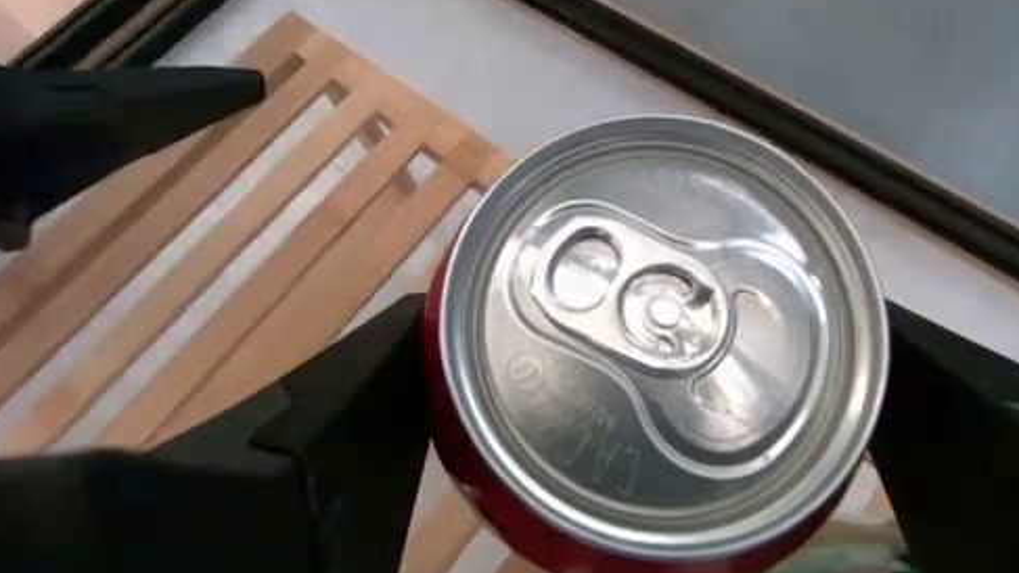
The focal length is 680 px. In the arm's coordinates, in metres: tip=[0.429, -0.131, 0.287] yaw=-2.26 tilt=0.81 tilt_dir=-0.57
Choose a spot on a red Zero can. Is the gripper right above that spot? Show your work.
Red Zero can: pixel (660, 341)
Going straight down, the gripper lands at: (657, 335)
Error right in the image ≈ 0.001 m
Error up in the image ≈ -0.007 m
Image right, in the arm's axes = (cos(yaw), sin(yaw)) = (cos(-2.26), sin(-2.26)) = (-0.636, -0.772)
Image up, in the arm's axes = (-sin(yaw), cos(yaw)) = (0.772, -0.636)
Move = error right × image right + error up × image up = 0.001 × (-0.636, -0.772) + (-0.007) × (0.772, -0.636) = (-0.006, 0.004) m
Target = tip + move = (0.429, -0.131) + (-0.006, 0.004) = (0.423, -0.127) m
Distance to move = √((-0.006)² + 0.004²) = 0.007 m
Lined up (within 0.02 m)? 0.007 < 0.02, so yes
